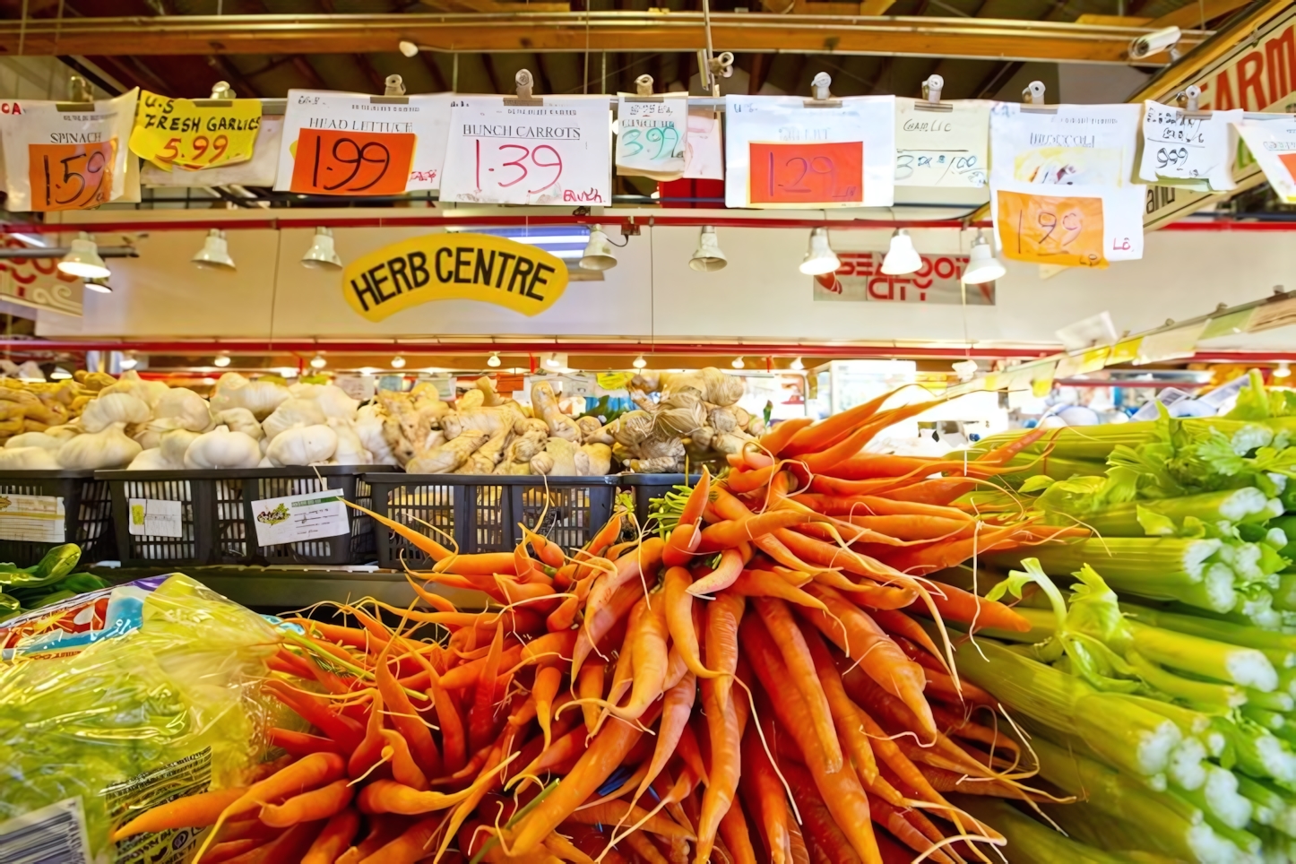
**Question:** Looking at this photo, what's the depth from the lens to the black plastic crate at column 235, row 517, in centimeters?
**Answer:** 115.4 cm.

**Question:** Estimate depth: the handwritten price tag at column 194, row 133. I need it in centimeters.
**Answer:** 131.2 cm.

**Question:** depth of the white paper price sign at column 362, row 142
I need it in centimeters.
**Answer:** 126.5 cm.

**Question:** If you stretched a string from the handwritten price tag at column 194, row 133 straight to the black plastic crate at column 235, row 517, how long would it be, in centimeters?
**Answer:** 71.4 cm.

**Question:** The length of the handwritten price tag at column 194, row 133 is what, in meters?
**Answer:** 0.229 m.

